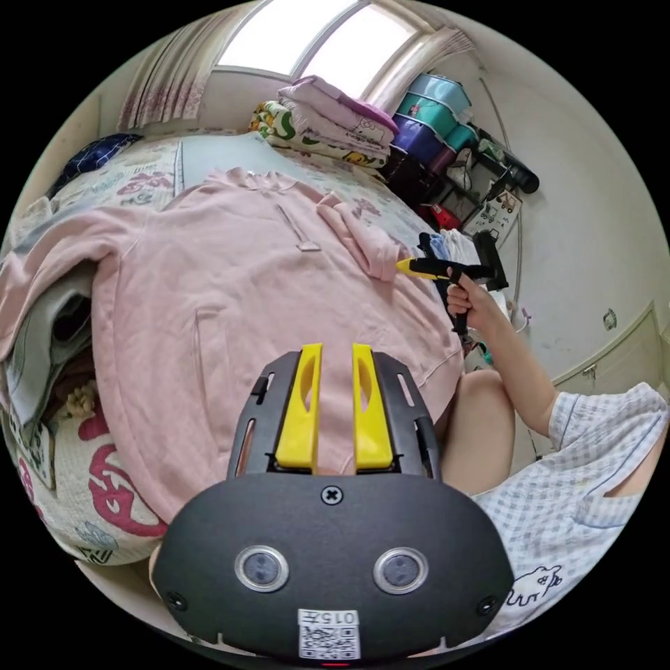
far object the spot at pixel (345, 479) vs the spot at pixel (225, 443):
The spot at pixel (225, 443).
camera-to-spot at pixel (440, 298) distance:
67cm.
the spot at pixel (466, 280) depth value:
29cm.
